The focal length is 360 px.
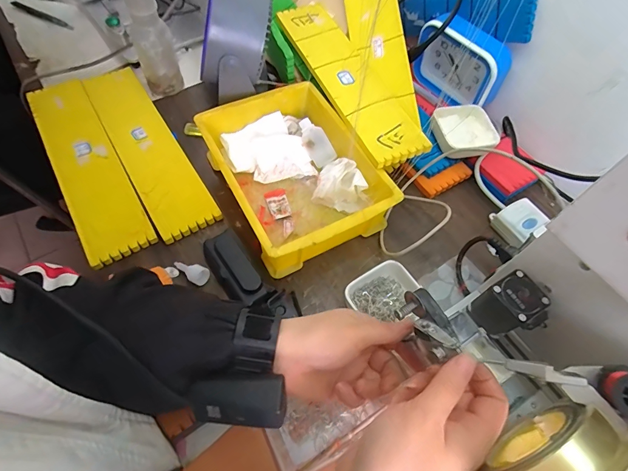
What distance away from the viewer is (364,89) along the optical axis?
0.51 m

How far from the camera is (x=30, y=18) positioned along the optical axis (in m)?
0.71

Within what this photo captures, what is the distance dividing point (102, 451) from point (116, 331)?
8.3 centimetres

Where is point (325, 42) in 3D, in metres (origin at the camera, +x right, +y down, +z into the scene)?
(0.019, -0.307, 0.570)

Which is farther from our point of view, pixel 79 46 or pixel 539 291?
pixel 79 46

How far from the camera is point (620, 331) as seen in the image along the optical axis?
299 millimetres

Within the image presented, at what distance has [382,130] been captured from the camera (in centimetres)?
46.6

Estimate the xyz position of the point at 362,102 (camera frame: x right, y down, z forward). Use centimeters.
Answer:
(6.6, -18.3, 49.3)

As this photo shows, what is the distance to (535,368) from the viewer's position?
23.7 centimetres

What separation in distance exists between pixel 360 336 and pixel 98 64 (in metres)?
0.63

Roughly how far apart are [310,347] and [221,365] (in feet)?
0.23

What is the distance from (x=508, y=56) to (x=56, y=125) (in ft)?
2.19

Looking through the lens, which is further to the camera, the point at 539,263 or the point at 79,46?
the point at 79,46

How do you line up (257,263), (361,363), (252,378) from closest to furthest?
(252,378)
(361,363)
(257,263)

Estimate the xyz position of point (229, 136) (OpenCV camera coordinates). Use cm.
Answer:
(-12.0, -14.2, 51.1)

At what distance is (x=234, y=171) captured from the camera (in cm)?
50.5

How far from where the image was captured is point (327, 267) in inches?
18.03

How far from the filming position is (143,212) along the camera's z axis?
1.495 feet

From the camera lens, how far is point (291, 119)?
21.15 inches

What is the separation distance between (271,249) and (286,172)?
0.16 meters

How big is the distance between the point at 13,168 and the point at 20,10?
0.32 metres

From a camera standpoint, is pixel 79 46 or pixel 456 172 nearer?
pixel 456 172

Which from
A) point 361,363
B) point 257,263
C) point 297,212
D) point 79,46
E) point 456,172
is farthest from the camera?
point 79,46
